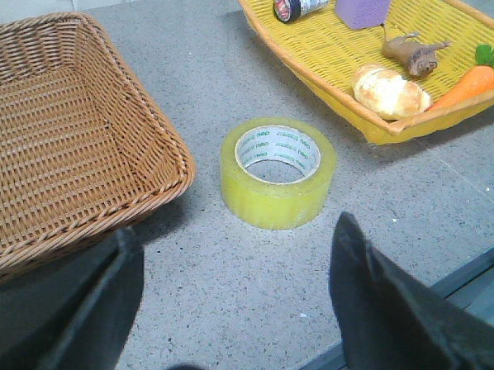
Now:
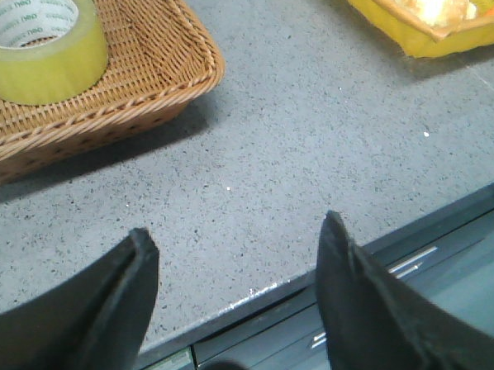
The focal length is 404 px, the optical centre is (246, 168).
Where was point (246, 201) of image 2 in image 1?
[221, 302]
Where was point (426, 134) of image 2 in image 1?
[394, 219]
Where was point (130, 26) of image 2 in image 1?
[106, 127]
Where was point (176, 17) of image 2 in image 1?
[149, 122]
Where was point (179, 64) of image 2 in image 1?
[153, 164]
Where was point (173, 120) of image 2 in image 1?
[147, 218]
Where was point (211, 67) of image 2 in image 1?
[182, 171]
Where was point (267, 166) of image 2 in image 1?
[241, 262]
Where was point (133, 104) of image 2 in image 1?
[105, 214]
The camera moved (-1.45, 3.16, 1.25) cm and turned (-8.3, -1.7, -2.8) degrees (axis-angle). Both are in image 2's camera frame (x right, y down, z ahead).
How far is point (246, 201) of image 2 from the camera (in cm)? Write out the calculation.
Match in image 1: (221, 302)
Lens distortion: small
Corrected for the turn = (221, 302) rotated by (8.3, 1.7, 2.8) degrees = (229, 238)
Disparity in y = 238 - 201 = 37 px
Pixels from centre = 238 - 168 = 70 px
Depth = (focal length * move down - pixels from centre * move ahead) / disparity = (404 * 3.16 - 70 * 1.25) / 37 = (1276.64 - 87.5) / 37 = 1189.14 / 37 = 32.1 cm
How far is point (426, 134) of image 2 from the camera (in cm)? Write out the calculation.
Match in image 1: (394, 219)
Lens distortion: small
Corrected for the turn = (394, 219) rotated by (8.3, 1.7, 2.8) degrees = (405, 168)
Disparity in y = 168 - 134 = 34 px
Pixels from centre = 168 - 168 = 0 px
Depth = (focal length * move down - pixels from centre * move ahead) / disparity = (404 * 3.16 - 0 * 1.25) / 34 = (1276.64 - 0) / 34 = 1276.64 / 34 = 37.5 cm
